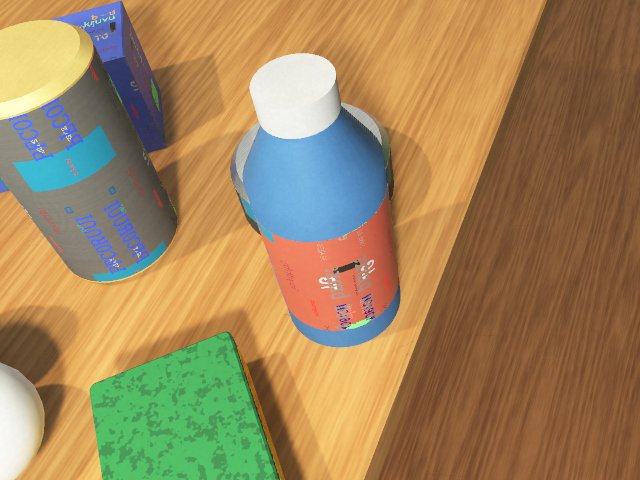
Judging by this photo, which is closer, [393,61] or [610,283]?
[393,61]

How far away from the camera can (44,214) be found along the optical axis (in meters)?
0.32

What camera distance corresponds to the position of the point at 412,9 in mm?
477

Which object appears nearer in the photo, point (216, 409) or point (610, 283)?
point (216, 409)

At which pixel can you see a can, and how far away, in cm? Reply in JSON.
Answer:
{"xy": [78, 155], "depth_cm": 29.6}

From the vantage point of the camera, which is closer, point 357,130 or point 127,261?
point 357,130

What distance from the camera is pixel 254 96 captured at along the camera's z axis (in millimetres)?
229

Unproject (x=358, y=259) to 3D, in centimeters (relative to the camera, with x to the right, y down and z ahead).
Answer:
(1.5, 0.8, 26.9)

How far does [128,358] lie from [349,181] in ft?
0.52

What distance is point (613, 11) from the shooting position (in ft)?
4.72

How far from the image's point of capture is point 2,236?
1.309 ft

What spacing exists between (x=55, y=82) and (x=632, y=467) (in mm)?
848

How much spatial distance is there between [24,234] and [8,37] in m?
0.13

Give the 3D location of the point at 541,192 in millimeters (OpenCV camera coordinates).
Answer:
(380, -81, 1163)

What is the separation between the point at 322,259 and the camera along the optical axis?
263 millimetres

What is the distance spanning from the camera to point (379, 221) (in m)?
0.27

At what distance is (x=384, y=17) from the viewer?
0.48 m

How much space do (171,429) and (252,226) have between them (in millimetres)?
127
